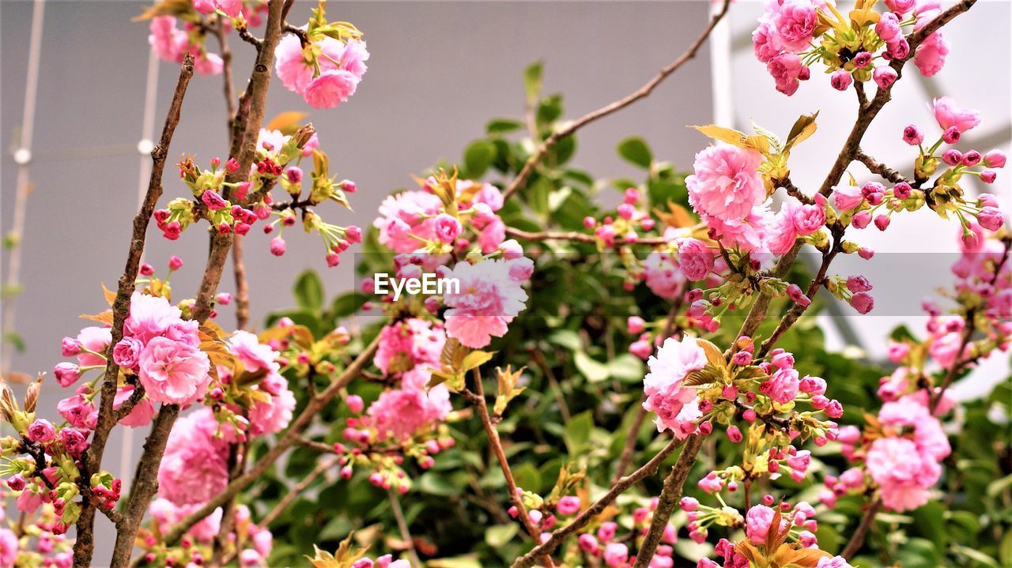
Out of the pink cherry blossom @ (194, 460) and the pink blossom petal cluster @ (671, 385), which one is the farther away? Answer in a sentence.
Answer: The pink cherry blossom sits farther back.
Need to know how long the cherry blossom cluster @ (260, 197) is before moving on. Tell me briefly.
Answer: Estimated 11.0 centimetres.
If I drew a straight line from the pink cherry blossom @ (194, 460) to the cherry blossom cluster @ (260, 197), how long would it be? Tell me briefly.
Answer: Estimated: 21.7 centimetres.
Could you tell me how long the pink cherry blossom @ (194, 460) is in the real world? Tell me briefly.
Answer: Roughly 6.5 centimetres at its longest.
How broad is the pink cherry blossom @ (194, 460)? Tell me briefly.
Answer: Around 4.1 centimetres across.
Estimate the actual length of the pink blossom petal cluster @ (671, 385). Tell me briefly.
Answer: Around 4.4 centimetres long.
